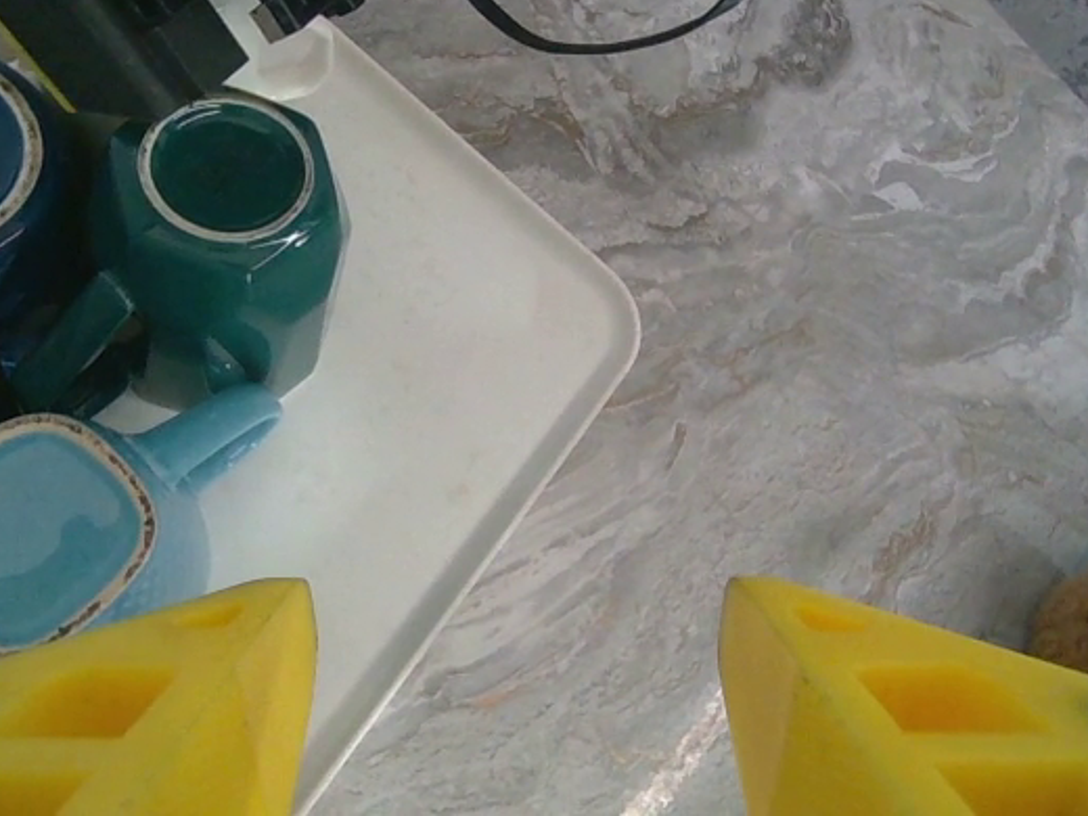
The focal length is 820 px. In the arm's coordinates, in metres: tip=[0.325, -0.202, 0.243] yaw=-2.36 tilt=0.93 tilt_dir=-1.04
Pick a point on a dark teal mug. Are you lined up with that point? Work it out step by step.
Dark teal mug: at (218, 218)
Spot straight below the gripper: (314, 676)
Offset right in the image ≈ -0.048 m
Offset up in the image ≈ 0.109 m
Image right, in the arm's axes = (cos(yaw), sin(yaw)) = (cos(-2.36), sin(-2.36)) = (-0.710, -0.704)
Image up, in the arm's axes = (-sin(yaw), cos(yaw)) = (0.704, -0.710)
Move = offset right * image right + offset up * image up = -0.048 * (-0.710, -0.704) + 0.109 * (0.704, -0.710) = (0.111, -0.044) m
Goal = tip + move = (0.325, -0.202) + (0.111, -0.044) = (0.436, -0.246) m
Length of the move = sqrt(0.111^2 + (-0.044)^2) = 0.119 m
Lined up (within 0.02 m)? 0.119 >= 0.02, so no
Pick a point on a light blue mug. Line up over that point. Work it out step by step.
Light blue mug: at (57, 528)
Spot straight below the gripper: (314, 676)
Offset right in the image ≈ -0.072 m
Offset up in the image ≈ 0.028 m
Image right, in the arm's axes = (cos(yaw), sin(yaw)) = (cos(-2.36), sin(-2.36)) = (-0.710, -0.704)
Image up, in the arm's axes = (-sin(yaw), cos(yaw)) = (0.704, -0.710)
Move = offset right * image right + offset up * image up = -0.072 * (-0.710, -0.704) + 0.028 * (0.704, -0.710) = (0.071, 0.031) m
Goal = tip + move = (0.325, -0.202) + (0.071, 0.031) = (0.396, -0.171) m
Length of the move = sqrt(0.071^2 + 0.031^2) = 0.077 m
Lined up already (within 0.02 m)? 0.077 >= 0.02, so no
